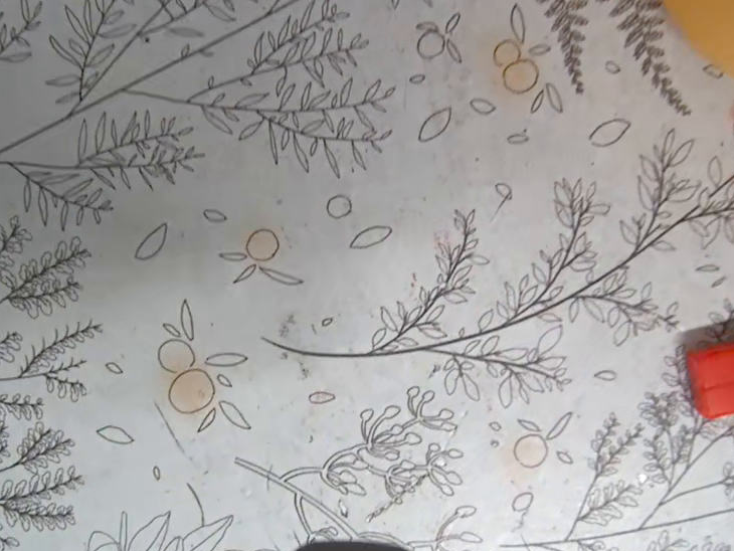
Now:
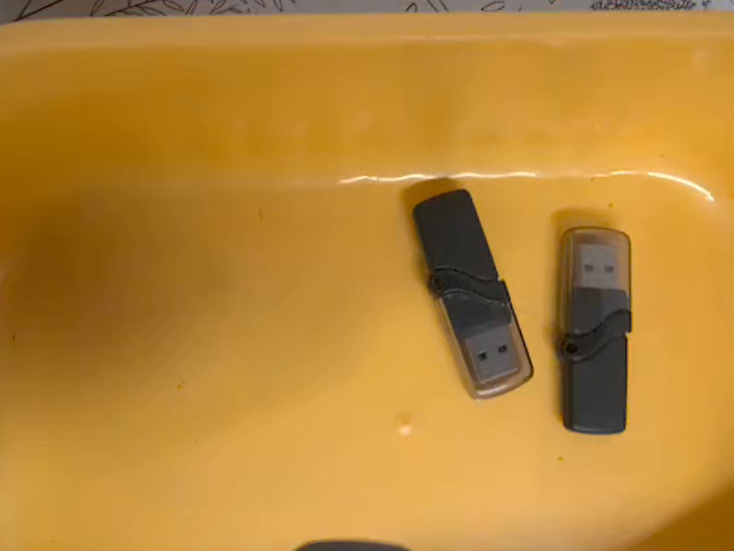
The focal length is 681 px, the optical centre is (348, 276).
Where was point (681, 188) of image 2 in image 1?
out of view
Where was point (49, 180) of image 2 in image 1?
out of view
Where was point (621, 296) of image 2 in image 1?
out of view
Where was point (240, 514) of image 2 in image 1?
out of view
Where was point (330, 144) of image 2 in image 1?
out of view
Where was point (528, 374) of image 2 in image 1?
out of view
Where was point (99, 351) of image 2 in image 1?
out of view
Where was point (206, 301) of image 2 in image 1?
out of view
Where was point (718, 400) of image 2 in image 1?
out of view
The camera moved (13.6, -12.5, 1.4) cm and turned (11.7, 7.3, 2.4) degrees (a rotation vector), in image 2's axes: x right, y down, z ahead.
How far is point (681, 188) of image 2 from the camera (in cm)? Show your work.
In image 1: out of view, so can't triangulate
Estimated depth ~ 20.1 cm
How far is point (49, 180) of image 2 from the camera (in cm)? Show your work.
In image 1: out of view, so can't triangulate
Estimated depth ~ 17.1 cm
